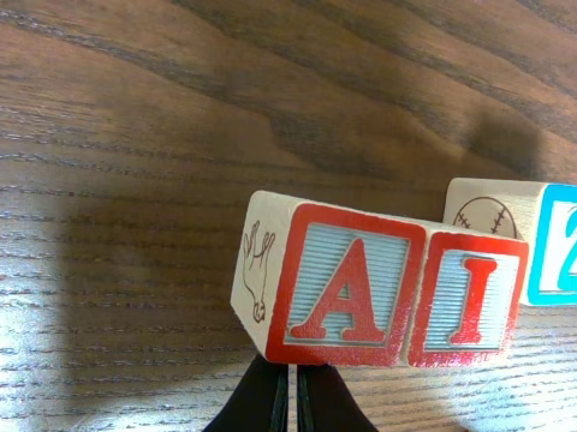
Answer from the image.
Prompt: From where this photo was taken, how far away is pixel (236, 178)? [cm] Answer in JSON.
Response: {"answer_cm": 9.4}

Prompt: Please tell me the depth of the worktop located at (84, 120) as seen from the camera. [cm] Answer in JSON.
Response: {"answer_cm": 8.1}

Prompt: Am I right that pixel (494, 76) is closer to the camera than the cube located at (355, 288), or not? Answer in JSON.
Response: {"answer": false}

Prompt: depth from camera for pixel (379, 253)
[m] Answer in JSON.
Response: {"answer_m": 0.075}

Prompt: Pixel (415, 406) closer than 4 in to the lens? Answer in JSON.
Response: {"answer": false}

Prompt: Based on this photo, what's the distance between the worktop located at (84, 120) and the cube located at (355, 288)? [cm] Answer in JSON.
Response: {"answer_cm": 6.5}

